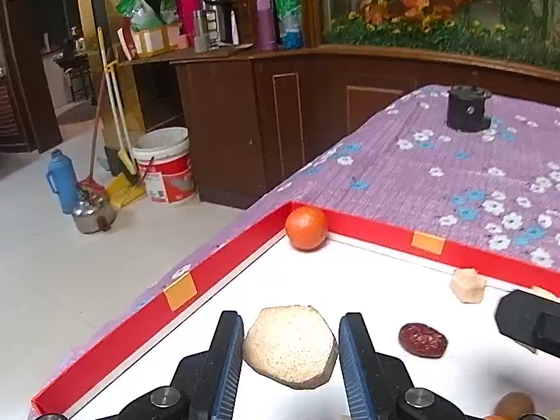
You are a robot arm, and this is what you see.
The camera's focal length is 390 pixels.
Input: Would taping a card over the left half of the image leave the brown round fruit at [516, 403] mostly uncovered?
1) yes 2) no
Output: 1
Input: Which side, right or left, should the arm veer to avoid clipping the pale chunk at [467, 286]?
1) left 2) right
Output: 1
Input: If the mandarin at [306, 230] is pushed straight away from the dark red jujube at [423, 339], which way does the mandarin at [306, 230] slide in the image, right or left?
1) right 2) left
Output: 2
Input: If the image is covered over from the bottom upward, is the brown round fruit at [516, 403] hidden before the dark red jujube at [423, 339]?
1) yes 2) no
Output: 1
Input: If a push sent the pale chunk at [467, 286] sliding away from the mandarin at [306, 230], which direction would it head from the camera's viewpoint, left or right?
1) right 2) left
Output: 1
Input: Looking from the camera, where would a wedge on the brown round fruit at [516, 403] stop it from drifting sideways into the dark red jujube at [423, 339], left or right?
1) left 2) right
Output: 1
